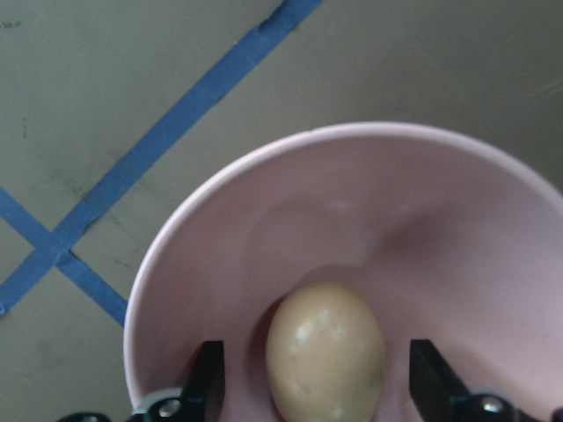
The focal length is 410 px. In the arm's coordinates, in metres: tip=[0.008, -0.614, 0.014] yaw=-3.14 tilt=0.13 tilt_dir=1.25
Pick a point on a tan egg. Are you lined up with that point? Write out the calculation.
Tan egg: at (325, 352)
Spot straight below the gripper: (315, 358)
Gap right in the image ≈ 0.003 m
Gap up in the image ≈ 0.019 m
Image right, in the arm's axes = (cos(yaw), sin(yaw)) = (cos(-3.14), sin(-3.14)) = (-1.000, -0.002)
Image up, in the arm's axes = (-sin(yaw), cos(yaw)) = (0.002, -1.000)
Move = gap right × image right + gap up × image up = 0.003 × (-1.000, -0.002) + 0.019 × (0.002, -1.000) = (-0.003, -0.019) m
Goal = tip + move = (0.008, -0.614) + (-0.003, -0.019) = (0.005, -0.633) m
Distance to move = √((-0.003)² + (-0.019)²) = 0.019 m
Lined up (within 0.02 m)? 0.019 < 0.02, so yes
